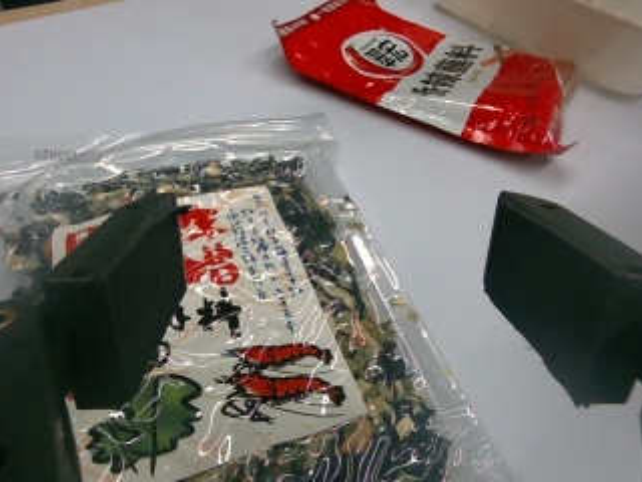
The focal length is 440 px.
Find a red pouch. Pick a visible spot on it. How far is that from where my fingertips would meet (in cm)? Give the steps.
Where the fingertips would meet: at (328, 222), depth ≈ 10.8 cm
Red pouch: at (484, 91), depth ≈ 29.4 cm
Forward = object depth - fingertip depth = 29.4 - 10.8 = 18.6 cm
Right of the fingertips ≈ 11.4 cm
Down from the fingertips ≈ -9.7 cm
Total distance = sqrt(forward^2 + right^2 + down^2) = sqrt(18.6^2 + 11.4^2 + (-9.7)^2) = 23.9 cm
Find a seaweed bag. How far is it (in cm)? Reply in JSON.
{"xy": [297, 386], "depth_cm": 15.3}
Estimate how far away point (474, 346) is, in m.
0.185
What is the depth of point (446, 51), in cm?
35.9
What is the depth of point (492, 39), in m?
0.389
